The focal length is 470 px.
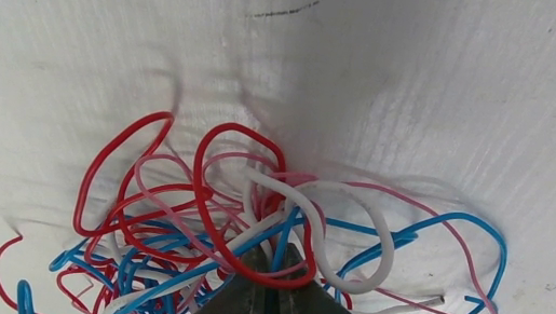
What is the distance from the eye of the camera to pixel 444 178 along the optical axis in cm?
12.5

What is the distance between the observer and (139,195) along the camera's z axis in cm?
14.7

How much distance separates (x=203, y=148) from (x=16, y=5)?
0.053 metres

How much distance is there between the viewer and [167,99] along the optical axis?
0.396 ft

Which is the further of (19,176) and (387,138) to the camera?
(19,176)

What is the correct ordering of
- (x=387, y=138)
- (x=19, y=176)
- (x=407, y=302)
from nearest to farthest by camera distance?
(x=387, y=138)
(x=19, y=176)
(x=407, y=302)

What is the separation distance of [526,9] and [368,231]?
7.7cm

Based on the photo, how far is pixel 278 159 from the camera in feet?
0.414

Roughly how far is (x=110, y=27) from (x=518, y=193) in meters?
0.112

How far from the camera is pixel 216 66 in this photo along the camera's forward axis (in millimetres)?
110

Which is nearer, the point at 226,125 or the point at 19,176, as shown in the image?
the point at 226,125

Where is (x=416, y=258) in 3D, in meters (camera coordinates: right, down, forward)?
(0.047, 0.035, 0.157)

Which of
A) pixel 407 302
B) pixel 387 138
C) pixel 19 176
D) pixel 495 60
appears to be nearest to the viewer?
pixel 495 60

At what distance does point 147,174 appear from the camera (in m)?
0.144

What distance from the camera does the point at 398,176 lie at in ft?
0.419

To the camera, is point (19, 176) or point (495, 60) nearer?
point (495, 60)

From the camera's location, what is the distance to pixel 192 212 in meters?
0.152

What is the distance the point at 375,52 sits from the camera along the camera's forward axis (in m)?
0.100

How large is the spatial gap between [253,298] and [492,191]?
0.074 metres

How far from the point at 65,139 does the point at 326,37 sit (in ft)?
0.288

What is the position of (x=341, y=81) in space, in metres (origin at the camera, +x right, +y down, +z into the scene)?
(0.014, -0.017, 0.107)

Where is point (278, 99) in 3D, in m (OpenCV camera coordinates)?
(0.000, -0.014, 0.114)

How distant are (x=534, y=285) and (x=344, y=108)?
0.332 feet
